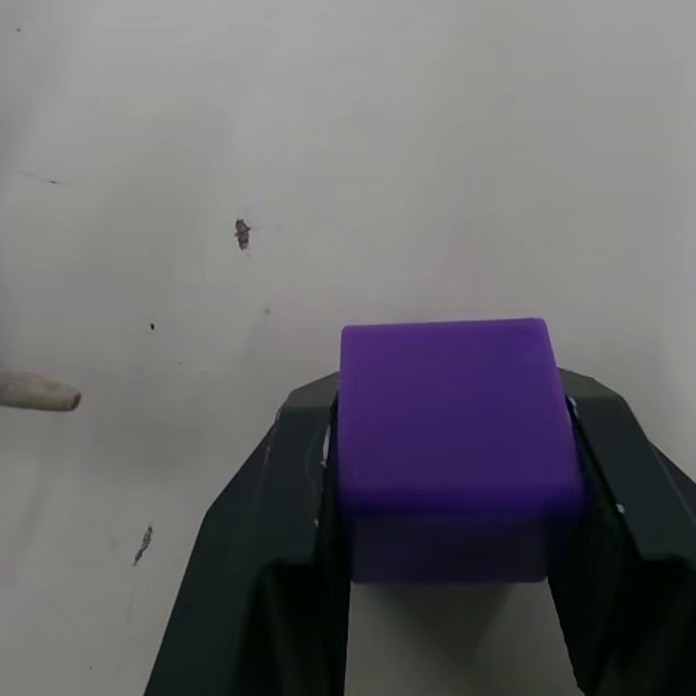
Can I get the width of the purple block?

2.8 centimeters

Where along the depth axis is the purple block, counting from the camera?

6.9 centimeters

